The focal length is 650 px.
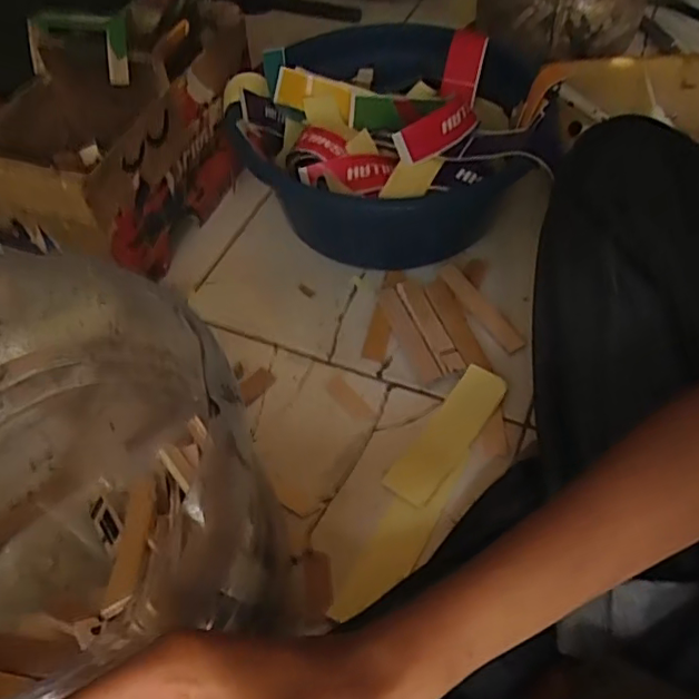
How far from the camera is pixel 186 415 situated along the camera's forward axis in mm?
640

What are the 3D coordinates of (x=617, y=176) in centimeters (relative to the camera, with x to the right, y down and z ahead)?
(20.6, -13.3, 50.0)

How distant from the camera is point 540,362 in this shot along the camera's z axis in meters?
0.559

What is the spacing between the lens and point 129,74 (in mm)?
659

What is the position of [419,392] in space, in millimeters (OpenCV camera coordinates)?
(70, 43, 652)

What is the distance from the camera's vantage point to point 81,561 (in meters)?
0.569

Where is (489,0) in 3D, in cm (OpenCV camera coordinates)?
(20.8, -52.0, 96.7)

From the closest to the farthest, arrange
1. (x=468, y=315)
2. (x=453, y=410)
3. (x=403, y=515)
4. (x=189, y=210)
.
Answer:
(x=403, y=515), (x=453, y=410), (x=468, y=315), (x=189, y=210)

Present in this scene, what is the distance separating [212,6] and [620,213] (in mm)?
552

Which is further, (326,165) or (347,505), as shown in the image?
(326,165)

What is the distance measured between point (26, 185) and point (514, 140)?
1.636 ft

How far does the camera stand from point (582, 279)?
52.1 centimetres

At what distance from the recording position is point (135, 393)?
588 millimetres

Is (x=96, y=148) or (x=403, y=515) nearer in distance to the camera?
(x=403, y=515)

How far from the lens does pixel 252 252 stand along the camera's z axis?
30.79 inches

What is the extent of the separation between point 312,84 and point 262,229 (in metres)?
0.188

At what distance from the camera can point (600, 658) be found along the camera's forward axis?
39.4 centimetres

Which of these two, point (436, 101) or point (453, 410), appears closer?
point (453, 410)

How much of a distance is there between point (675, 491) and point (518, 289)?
444 millimetres

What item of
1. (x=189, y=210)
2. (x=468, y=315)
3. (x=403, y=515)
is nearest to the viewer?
(x=403, y=515)

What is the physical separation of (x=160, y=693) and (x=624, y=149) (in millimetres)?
484

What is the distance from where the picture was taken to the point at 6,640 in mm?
470

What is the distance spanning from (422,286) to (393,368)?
11.5 centimetres
